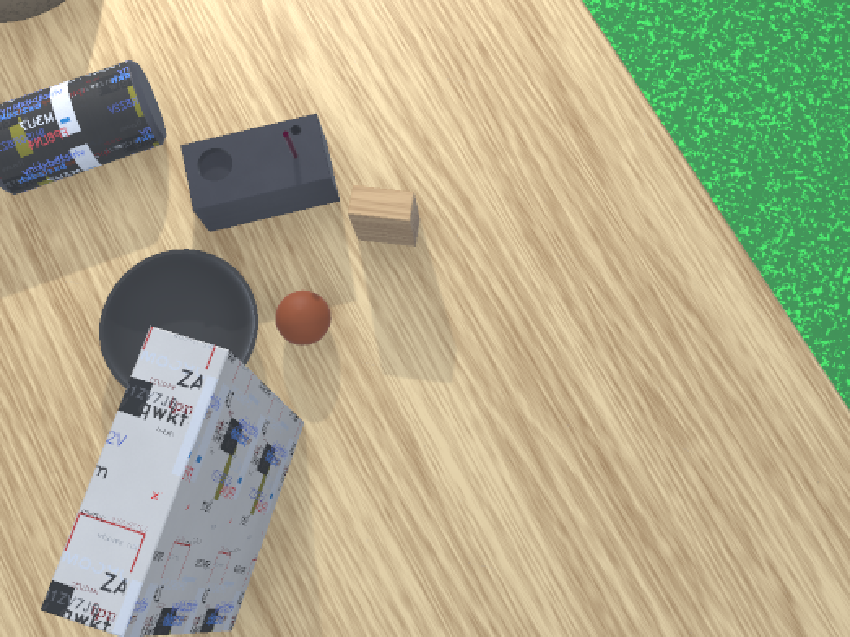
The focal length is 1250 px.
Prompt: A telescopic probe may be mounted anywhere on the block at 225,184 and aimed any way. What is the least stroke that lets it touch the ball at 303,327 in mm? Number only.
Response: 67

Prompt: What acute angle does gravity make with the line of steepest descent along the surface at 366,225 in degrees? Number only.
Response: 0

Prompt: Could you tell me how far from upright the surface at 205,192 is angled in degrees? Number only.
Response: 90

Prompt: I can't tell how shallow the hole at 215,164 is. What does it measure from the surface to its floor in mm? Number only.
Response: 9

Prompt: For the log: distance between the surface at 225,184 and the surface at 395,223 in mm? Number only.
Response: 127

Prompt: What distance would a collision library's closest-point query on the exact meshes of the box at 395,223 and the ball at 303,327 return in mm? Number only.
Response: 54

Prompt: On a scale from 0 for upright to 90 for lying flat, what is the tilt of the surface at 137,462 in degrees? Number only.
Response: 90

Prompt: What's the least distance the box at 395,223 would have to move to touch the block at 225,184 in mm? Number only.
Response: 19

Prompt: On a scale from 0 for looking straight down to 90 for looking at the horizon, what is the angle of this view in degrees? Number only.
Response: 14

